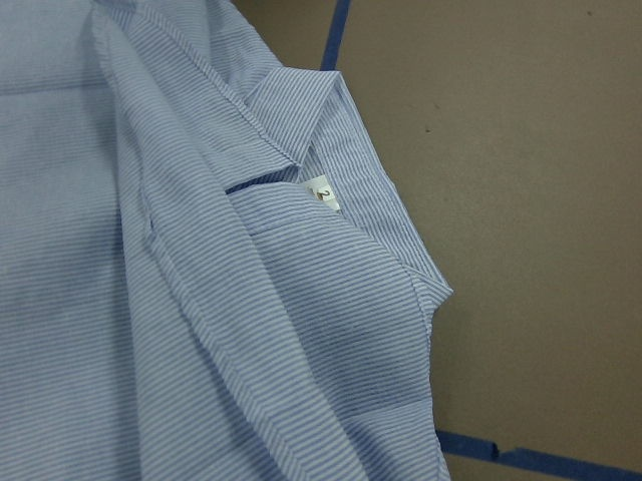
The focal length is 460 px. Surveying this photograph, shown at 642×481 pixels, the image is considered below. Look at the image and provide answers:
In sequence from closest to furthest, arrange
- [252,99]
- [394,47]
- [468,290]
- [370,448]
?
[370,448] → [468,290] → [252,99] → [394,47]

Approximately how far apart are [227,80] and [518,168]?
0.20 meters

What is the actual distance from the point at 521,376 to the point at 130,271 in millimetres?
212

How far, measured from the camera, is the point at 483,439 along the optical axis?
0.24 m

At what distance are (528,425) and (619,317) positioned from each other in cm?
8.5

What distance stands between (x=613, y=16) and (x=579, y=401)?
29.0 centimetres

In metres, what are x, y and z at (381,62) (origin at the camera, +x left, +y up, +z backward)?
(-0.041, 0.122, -0.322)

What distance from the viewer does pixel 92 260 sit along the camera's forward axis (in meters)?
0.26

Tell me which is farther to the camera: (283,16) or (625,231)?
(283,16)

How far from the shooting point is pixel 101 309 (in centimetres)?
24.3

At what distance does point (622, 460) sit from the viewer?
237mm

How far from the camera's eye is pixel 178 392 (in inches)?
7.98

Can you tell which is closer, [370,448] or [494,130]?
[370,448]

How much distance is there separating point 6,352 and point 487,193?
28.1cm

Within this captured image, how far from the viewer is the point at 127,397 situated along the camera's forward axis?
0.746ft

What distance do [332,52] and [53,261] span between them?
0.722ft

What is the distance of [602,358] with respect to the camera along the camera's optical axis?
0.838 ft

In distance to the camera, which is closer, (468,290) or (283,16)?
(468,290)

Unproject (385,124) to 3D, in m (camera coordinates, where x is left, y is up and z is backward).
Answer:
(-0.041, 0.075, -0.303)

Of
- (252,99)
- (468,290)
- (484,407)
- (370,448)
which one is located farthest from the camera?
(252,99)

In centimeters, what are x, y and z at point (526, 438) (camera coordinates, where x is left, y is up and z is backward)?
(-10.5, -10.3, -23.8)

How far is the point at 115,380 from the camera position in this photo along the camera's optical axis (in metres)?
0.23

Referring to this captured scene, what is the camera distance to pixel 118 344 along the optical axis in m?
0.24
